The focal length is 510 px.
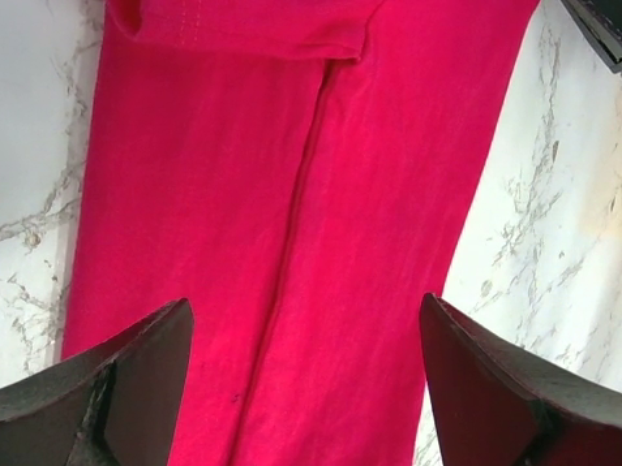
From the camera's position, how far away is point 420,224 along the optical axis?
10.97 inches

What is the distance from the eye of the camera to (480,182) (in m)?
0.312

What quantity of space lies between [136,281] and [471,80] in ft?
0.643

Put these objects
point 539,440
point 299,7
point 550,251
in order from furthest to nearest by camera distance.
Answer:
point 550,251, point 299,7, point 539,440

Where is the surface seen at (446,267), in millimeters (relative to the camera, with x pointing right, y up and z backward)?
(82, -21, -308)

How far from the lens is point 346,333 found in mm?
268

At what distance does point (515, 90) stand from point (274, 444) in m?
0.244

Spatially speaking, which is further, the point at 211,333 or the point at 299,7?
the point at 211,333

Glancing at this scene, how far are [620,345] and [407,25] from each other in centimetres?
49.4

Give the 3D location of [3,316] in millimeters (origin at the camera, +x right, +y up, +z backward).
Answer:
(-104, -28, -169)

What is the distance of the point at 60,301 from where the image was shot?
18.0cm

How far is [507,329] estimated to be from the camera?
0.388 metres

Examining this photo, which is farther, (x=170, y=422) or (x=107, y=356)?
(x=170, y=422)

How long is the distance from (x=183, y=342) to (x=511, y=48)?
0.243 m

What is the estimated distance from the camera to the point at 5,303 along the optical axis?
0.169m

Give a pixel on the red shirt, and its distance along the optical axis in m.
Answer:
[314, 193], 0.226 m

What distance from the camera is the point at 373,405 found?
296 mm

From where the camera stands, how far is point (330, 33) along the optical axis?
20.6cm
